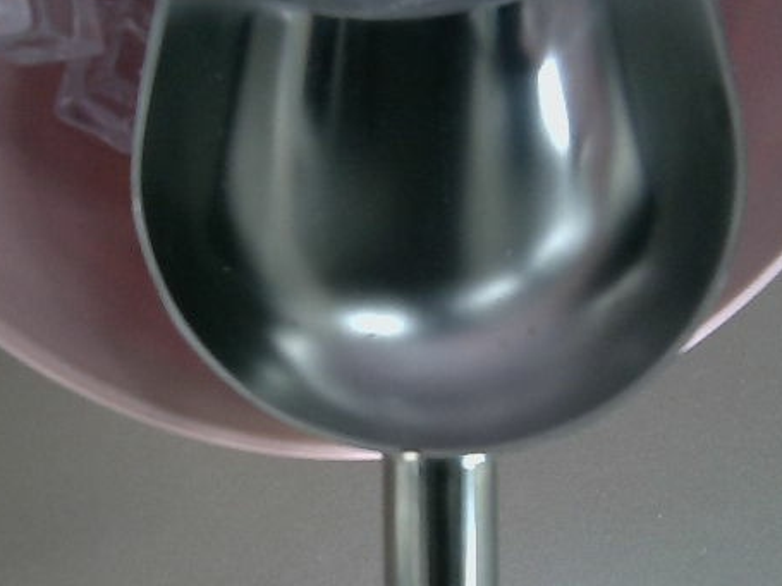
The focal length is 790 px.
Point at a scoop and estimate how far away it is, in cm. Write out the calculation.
Pixel: (433, 225)
Edge pixels: (197, 348), (685, 335)
Apparent span = √((685 - 197)² + (348 - 335)²) = 488 px
Actual span ≈ 7.8 cm
Distance from the camera = focal length · actual span / apparent span = 790 · 7.8 / 488 = 12.6 cm
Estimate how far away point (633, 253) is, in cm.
13.2
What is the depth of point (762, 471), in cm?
27.0
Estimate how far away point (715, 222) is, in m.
0.133
